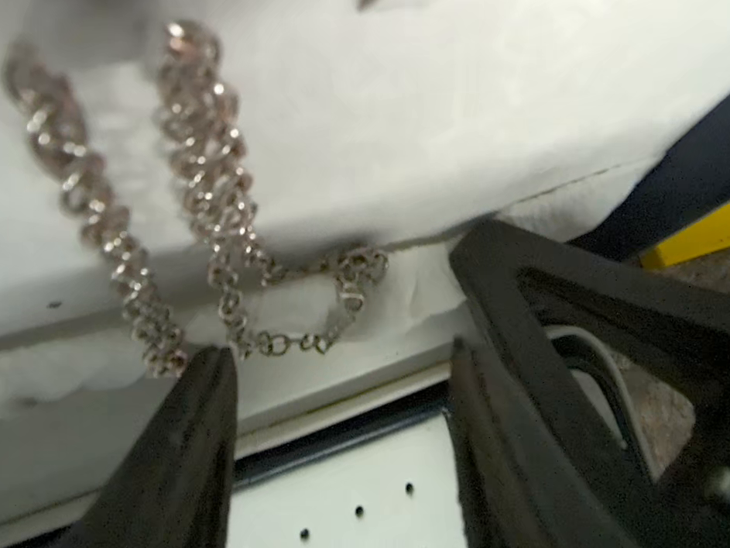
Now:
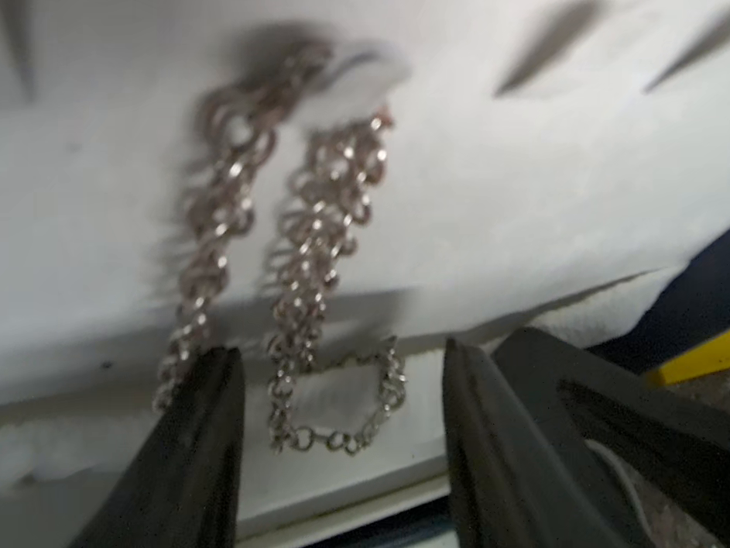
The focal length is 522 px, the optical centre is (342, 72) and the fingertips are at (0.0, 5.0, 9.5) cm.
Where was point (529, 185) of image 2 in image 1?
[449, 96]
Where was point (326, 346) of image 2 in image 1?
[281, 263]
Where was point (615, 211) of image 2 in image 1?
[560, 114]
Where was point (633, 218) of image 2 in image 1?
[590, 116]
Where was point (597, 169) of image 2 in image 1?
[526, 72]
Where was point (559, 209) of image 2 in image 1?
[495, 116]
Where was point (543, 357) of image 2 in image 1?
[503, 249]
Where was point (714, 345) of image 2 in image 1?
[707, 224]
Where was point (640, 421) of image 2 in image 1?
[597, 297]
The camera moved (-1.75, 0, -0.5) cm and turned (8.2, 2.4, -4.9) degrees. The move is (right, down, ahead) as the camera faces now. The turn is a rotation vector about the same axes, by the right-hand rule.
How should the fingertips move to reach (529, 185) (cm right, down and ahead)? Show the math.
Same point in image 1: (449, 96)
Lens distortion: small
Without the rotation = (449, 96) rotated by (-8.2, -2.4, 4.9) degrees = (422, 180)
Parallax in x = 422 − 529 = -107 px
Pixels from centre = 422 − 342 = 80 px
Depth = (focal length × move right − pixels from centre × move ahead) / parallax = (522 × (-1.75) − 80 × (-0.5)) / (-107) = (-913.5 − (-40)) / (-107) = -873.5 / (-107) = 8.2 cm
Right of the camera = (x − centre x) × depth / focal length = (529 − 342) × 8.2 / 522 = 2.9 cm
Down from the camera = (y − centre y) × depth / focal length = (185 − 72) × 8.2 / 522 = 1.8 cm
From the fingertips = (right, down, depth) − fingertips = (2.9, 1.8, 8.2) − (0.0, 5.0, 9.5) = (2.9, -3.2, -1.3) cm
If I closed now, would that point be between the fingertips? no
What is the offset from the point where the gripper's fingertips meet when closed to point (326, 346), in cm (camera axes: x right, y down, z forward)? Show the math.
Same point in image 1: (281, 263)
Lens distortion: small
Without the rotation = (281, 263) rotated by (-8.2, -2.4, 4.9) degrees = (233, 347)
Parallax in x = 233 − 326 = -93 px
Pixels from centre = 233 − 342 = -109 px
Depth = (focal length × move right − pixels from centre × move ahead) / parallax = (522 × (-1.75) − (-109) × (-0.5)) / (-93) = (-913.5 − 54.5) / (-93) = -968 / (-93) = 10.4 cm
Right of the camera ≈ -0.3 cm
Down from the camera ≈ 5.1 cm
From the fingertips = (right, down, depth) − fingertips = (-0.3, 5.1, 10.4) − (0.0, 5.0, 9.5) = (-0.3, 0.1, 0.9) cm
If I closed now, would that point be between the fingertips? maybe
